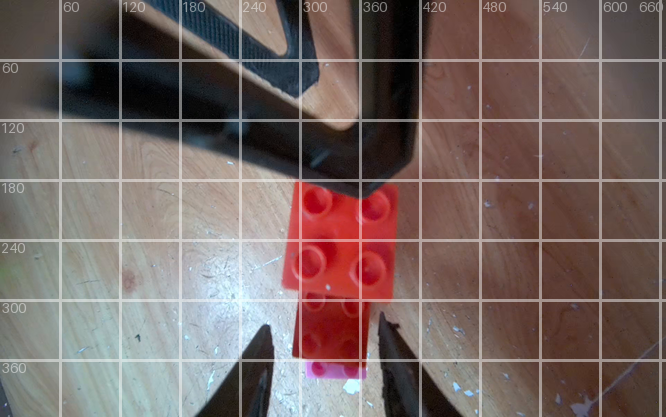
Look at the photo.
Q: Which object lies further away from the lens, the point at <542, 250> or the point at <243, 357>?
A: The point at <542, 250>
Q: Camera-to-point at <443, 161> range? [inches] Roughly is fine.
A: Approx. 6 in
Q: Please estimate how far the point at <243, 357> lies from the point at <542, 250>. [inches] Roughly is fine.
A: Approx. 7 in
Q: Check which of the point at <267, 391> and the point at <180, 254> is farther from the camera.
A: The point at <180, 254>
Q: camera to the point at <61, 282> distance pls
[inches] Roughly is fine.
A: Approx. 7 in
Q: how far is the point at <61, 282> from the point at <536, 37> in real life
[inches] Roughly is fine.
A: Approx. 15 in
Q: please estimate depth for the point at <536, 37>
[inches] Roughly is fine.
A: Approx. 7 in
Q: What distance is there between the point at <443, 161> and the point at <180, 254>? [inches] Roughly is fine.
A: Approx. 8 in
